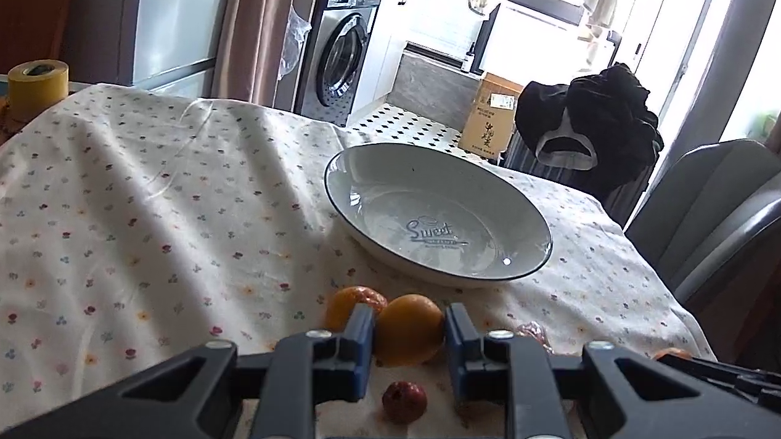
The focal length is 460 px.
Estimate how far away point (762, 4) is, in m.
0.906
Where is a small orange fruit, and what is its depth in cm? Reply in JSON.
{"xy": [408, 335], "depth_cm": 13.2}
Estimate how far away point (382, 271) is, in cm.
34.0
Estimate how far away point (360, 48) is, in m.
2.032
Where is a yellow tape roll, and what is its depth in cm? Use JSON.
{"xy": [35, 84], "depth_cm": 35.0}
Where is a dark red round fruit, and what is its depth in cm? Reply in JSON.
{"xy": [405, 399], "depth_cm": 22.9}
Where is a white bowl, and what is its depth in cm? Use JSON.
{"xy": [429, 213], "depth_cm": 42.6}
